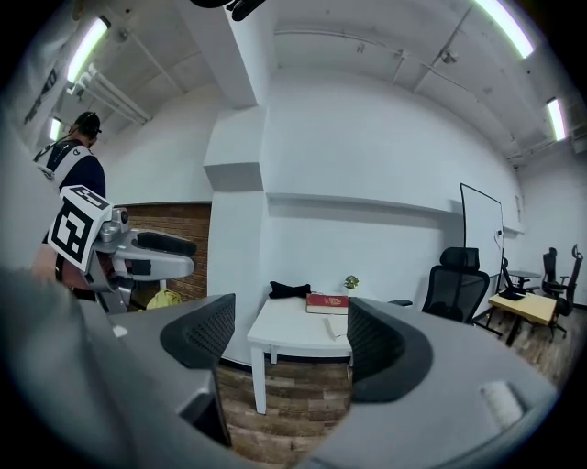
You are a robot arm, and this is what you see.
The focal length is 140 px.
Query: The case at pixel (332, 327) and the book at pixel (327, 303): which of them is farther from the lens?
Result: Farther: the book
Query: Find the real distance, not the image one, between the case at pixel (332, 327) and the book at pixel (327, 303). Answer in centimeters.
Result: My estimate is 20.8 cm.
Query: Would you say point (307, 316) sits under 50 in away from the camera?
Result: Yes.
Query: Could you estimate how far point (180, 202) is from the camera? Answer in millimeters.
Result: 1033 mm.
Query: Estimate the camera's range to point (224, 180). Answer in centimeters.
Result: 86.4 cm, roughly.
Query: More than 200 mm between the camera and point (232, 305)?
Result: No.
